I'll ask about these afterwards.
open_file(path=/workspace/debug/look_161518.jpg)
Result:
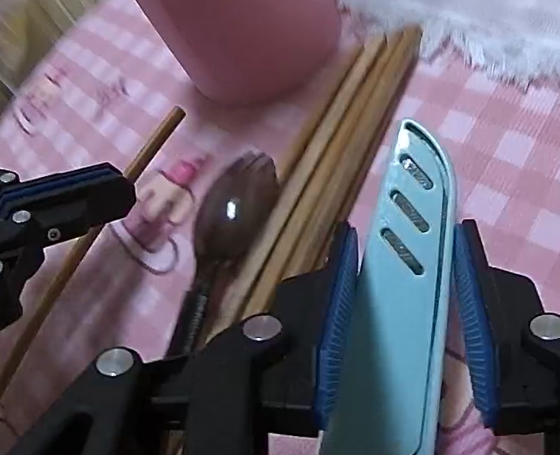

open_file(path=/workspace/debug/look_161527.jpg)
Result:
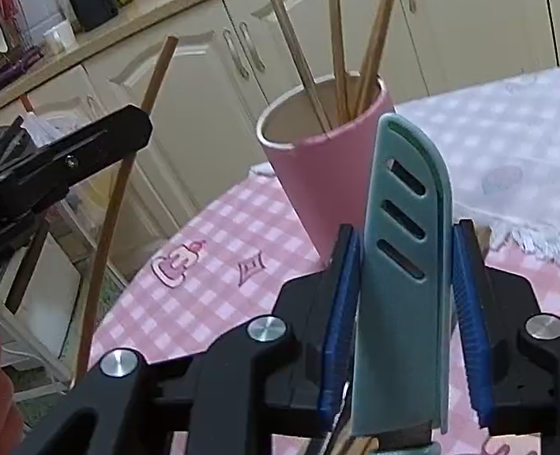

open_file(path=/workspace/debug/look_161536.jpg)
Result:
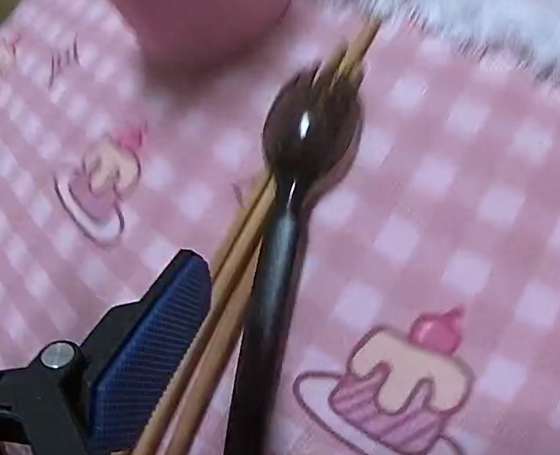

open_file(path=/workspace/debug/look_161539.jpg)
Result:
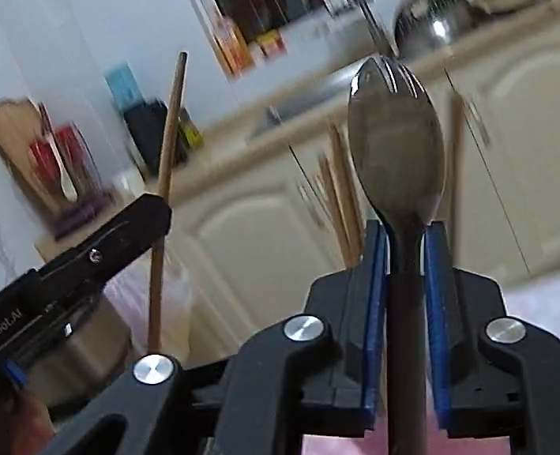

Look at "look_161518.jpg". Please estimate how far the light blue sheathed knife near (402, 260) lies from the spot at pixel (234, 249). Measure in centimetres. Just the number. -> 7.7
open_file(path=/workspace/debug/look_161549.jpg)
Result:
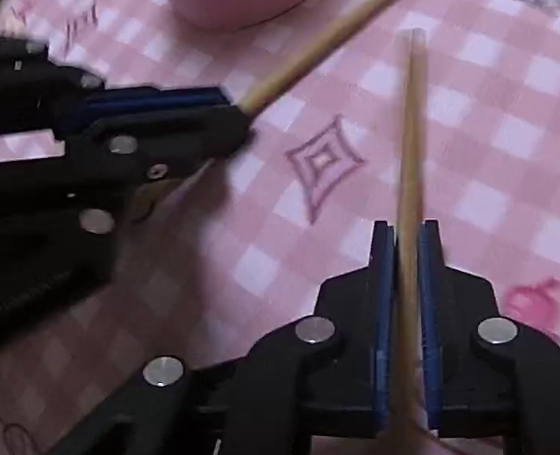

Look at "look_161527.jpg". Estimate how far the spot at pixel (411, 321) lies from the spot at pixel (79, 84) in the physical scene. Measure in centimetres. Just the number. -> 132.1
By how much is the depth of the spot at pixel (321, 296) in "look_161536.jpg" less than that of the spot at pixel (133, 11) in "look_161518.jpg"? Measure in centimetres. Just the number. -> 14.7
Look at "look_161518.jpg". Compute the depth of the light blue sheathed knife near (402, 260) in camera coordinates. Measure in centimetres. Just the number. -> 11.7
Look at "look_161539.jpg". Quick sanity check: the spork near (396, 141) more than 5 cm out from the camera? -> Yes.
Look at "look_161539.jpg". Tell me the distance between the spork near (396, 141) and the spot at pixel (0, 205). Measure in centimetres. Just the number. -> 147.9
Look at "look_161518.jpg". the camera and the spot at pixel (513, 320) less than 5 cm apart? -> No.
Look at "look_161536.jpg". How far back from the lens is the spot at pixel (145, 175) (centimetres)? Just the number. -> 19.6
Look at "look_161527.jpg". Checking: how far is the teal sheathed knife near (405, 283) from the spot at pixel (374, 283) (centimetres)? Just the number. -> 0.7
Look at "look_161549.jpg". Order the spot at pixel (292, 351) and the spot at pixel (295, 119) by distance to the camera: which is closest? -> spot at pixel (292, 351)
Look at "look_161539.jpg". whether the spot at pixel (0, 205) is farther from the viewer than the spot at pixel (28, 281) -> Yes.
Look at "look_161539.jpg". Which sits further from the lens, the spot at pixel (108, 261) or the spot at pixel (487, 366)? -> spot at pixel (108, 261)
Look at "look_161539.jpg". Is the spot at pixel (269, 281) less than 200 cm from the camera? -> Yes.
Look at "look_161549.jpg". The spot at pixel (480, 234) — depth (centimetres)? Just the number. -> 12.6
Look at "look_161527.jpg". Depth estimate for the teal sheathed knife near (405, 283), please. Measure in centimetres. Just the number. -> 10.6
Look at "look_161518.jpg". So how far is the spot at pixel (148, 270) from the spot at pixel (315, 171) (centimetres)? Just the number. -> 8.4
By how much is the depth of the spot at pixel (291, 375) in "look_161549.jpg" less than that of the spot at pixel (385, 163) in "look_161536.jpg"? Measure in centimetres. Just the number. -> 8.3
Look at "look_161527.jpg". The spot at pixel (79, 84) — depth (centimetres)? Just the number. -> 122.5
